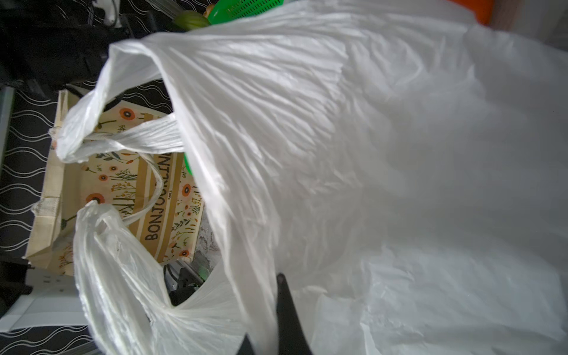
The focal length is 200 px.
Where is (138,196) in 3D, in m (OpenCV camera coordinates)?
(-0.298, 0.050, 0.439)

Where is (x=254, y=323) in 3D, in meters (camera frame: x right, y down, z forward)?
(-0.006, 0.046, 0.065)

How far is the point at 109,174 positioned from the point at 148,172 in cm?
6.9

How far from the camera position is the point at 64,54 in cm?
23.4

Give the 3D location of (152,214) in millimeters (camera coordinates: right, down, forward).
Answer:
(-282, 93, 463)

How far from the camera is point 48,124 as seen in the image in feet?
1.616

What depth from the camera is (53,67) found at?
0.751 feet

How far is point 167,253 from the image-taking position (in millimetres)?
516

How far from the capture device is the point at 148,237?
0.465 m

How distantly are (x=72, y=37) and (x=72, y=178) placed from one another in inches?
9.09

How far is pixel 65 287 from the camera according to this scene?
0.299 meters

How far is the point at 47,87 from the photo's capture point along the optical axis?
23.6 cm

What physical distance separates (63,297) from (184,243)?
0.889 ft

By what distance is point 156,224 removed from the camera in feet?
1.557

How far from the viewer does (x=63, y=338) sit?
0.557 metres

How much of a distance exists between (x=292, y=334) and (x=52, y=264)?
18.91 inches

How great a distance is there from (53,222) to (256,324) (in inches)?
23.19
